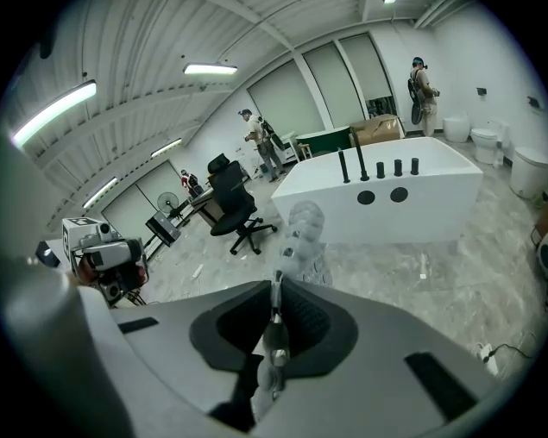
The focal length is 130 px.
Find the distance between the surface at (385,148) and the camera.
~0.78 m.
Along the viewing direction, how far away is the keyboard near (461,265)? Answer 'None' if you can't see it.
None
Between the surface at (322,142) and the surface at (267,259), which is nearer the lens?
The surface at (267,259).
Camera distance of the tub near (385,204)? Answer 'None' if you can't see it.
~0.64 m.
